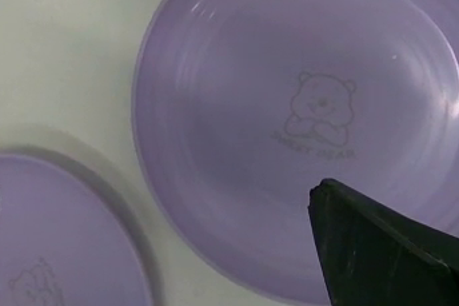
In the gripper's forward direction, the gap from the tips to the purple plate seen at (343, 43) measures 122 mm.
With the gripper as reference, the purple plate seen at (343, 43) sits to the right.
